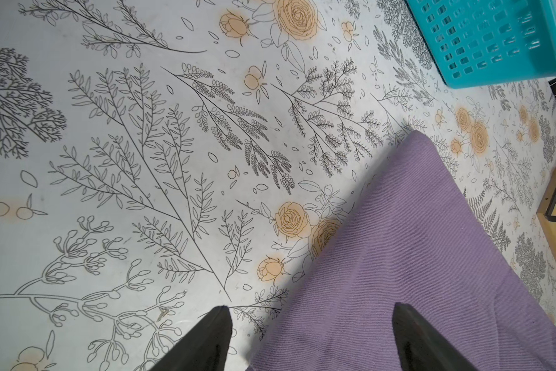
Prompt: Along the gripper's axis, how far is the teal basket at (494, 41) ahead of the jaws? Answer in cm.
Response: 17.0

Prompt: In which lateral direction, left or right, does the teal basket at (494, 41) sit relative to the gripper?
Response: right

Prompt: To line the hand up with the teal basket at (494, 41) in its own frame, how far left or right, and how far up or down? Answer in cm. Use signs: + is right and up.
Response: 17.2, 11.4

